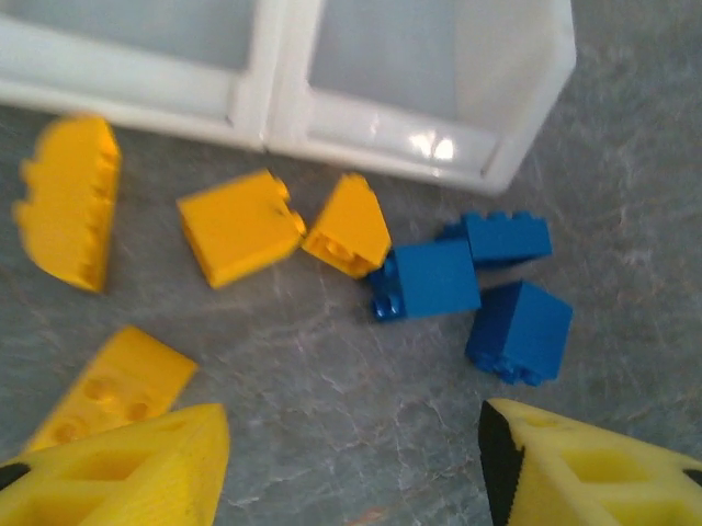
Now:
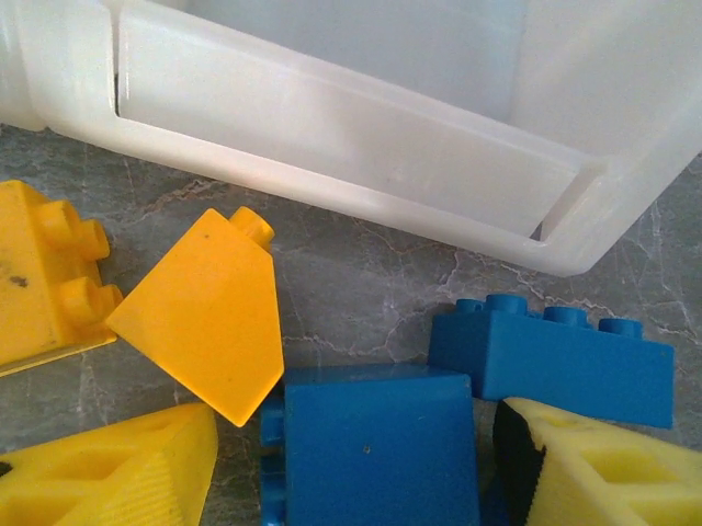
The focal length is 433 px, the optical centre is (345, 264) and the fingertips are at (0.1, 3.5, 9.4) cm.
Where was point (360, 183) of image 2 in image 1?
[404, 159]
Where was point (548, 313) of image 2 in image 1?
[489, 217]
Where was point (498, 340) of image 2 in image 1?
[472, 231]
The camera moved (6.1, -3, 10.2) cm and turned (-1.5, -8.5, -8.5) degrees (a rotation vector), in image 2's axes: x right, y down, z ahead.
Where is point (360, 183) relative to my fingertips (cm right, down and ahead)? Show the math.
Match in image 1: (404, 159)
Lens distortion: small
Corrected for the turn = (404, 159) rotated by (1.5, 8.5, 8.5) degrees = (488, 158)
Shift in x = 488 - 360 = 128 px
Pixels from centre = 488 - 345 = 143 px
Depth = (focal length * move right - pixels from centre * move ahead) / shift = (433 * 6.1 - 143 * 10.2) / 128 = (2641.3 - 1458.6) / 128 = 1182.7 / 128 = 9.2 cm
Right of the camera = (x - centre x) * depth / focal length = (360 - 345) * 9.2 / 433 = 0.3 cm
Down from the camera = (y - centre y) * depth / focal length = (183 - 264) * 9.2 / 433 = -1.7 cm
Offset = (right, down, depth) - fingertips = (0.3, -1.7, 9.2) - (0.1, 3.5, 9.4) = (0.2, -5.2, -0.2) cm
Is that point where the fingertips would close? no
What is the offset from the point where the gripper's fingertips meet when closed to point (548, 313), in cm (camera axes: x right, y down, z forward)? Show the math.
Match in image 1: (489, 217)
Lens distortion: small
Corrected for the turn = (489, 217) rotated by (1.5, 8.5, 8.5) degrees = (572, 230)
Shift in y = 230 - 313 = -83 px
Pixels from centre = 230 - 264 = -34 px
Depth = (focal length * move down - pixels from centre * move ahead) / shift = (433 * (-3) - (-34) * 10.2) / (-83) = (-1299 - (-346.8)) / (-83) = -952.2 / (-83) = 11.5 cm
Right of the camera = (x - centre x) * depth / focal length = (548 - 345) * 11.5 / 433 = 5.4 cm
Down from the camera = (y - centre y) * depth / focal length = (313 - 264) * 11.5 / 433 = 1.3 cm
Offset = (right, down, depth) - fingertips = (5.4, 1.3, 11.5) - (0.1, 3.5, 9.4) = (5.3, -2.2, 2.1) cm
Is that point where the fingertips would close? no
